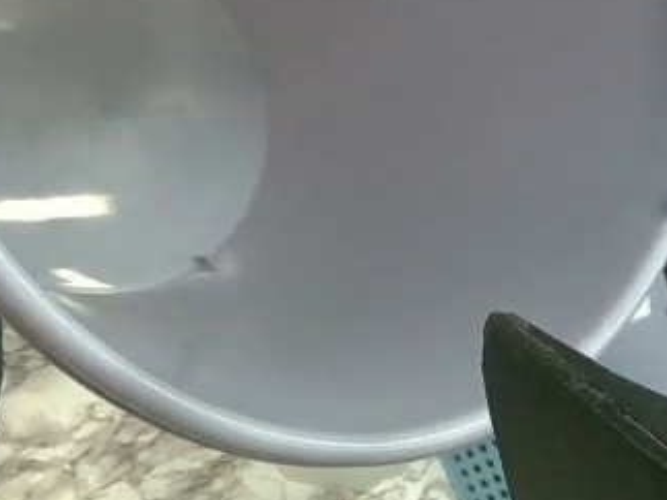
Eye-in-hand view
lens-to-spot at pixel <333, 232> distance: 11 in.
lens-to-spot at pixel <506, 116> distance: 11 in.
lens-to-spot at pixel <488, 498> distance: 31 in.
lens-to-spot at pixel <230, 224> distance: 11 in.
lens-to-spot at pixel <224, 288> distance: 11 in.
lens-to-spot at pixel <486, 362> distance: 6 in.
